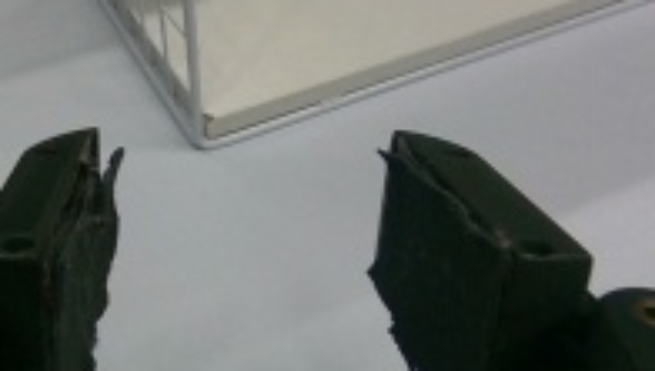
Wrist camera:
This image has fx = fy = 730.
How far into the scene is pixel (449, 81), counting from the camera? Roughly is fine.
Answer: 31 cm.
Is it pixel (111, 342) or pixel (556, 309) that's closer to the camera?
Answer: Pixel (556, 309).
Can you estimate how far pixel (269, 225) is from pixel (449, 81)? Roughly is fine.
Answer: 11 cm.
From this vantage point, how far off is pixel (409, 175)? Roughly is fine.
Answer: 10 cm.
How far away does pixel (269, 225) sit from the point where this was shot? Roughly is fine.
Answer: 25 cm.
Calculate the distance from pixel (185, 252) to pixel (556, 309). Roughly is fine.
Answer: 17 cm.
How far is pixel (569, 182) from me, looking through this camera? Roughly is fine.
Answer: 27 cm.
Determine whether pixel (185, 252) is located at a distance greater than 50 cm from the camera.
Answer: Nope.
